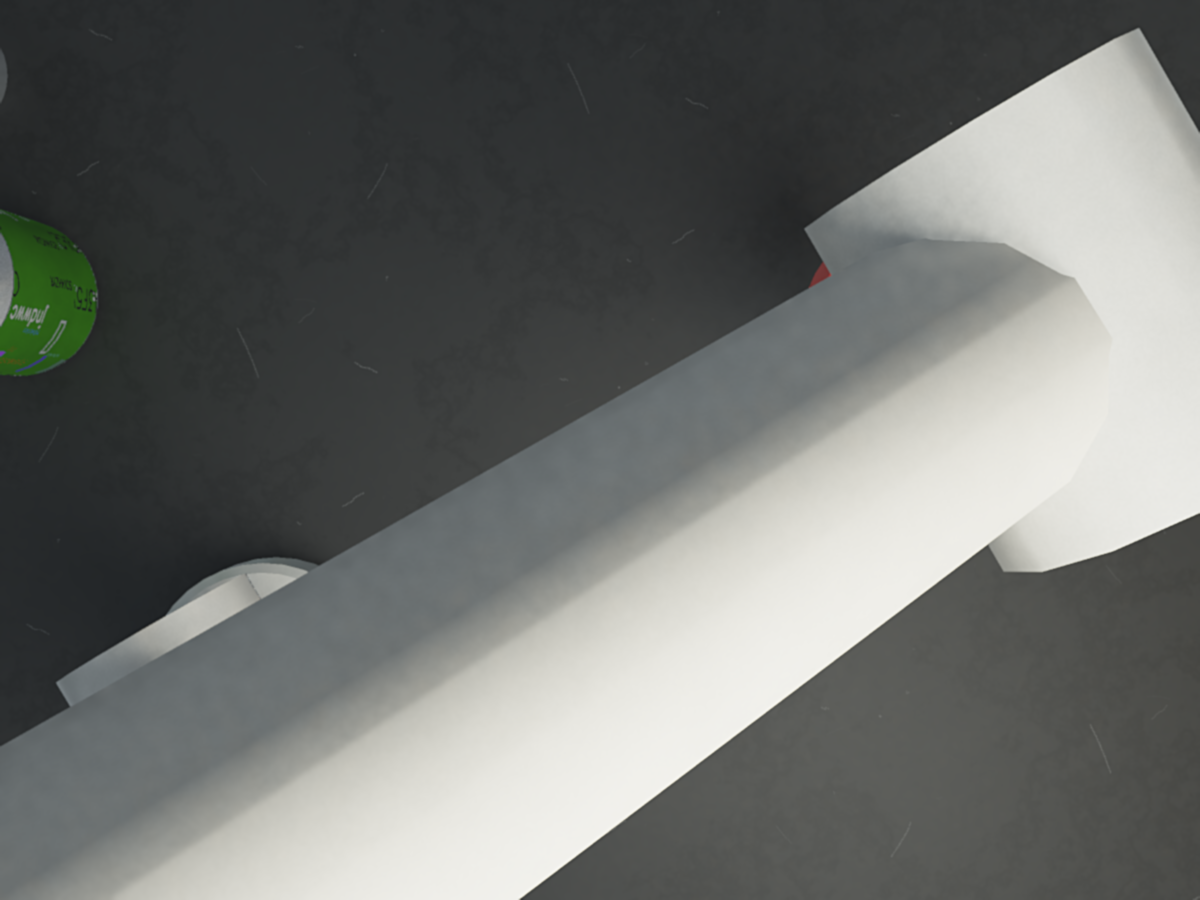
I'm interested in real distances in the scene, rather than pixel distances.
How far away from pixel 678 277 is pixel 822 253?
1.245 ft

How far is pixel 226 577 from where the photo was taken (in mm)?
680

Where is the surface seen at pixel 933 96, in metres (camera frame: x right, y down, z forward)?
(0.160, -0.169, 0.709)

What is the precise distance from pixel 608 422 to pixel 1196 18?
0.567m

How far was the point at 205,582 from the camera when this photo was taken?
0.682 m

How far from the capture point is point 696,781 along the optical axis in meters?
0.717

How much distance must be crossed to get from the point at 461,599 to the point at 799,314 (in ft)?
0.314

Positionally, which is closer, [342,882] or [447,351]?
[342,882]

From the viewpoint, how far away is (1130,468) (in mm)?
299

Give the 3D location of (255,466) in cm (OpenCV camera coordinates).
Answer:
(-16.6, 0.8, 71.3)

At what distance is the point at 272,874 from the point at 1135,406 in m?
0.190

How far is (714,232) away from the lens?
71.0 cm

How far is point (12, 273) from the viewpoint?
0.605 meters

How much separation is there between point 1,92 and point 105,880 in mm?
602

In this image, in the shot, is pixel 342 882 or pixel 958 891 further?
pixel 958 891

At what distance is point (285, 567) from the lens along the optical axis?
2.239 ft

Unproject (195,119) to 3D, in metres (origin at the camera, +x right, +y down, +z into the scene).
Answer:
(-0.194, -0.158, 0.709)

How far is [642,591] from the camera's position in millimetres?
235

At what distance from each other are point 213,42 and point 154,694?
21.96 inches

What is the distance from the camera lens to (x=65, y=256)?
67.5cm

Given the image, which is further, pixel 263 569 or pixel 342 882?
pixel 263 569
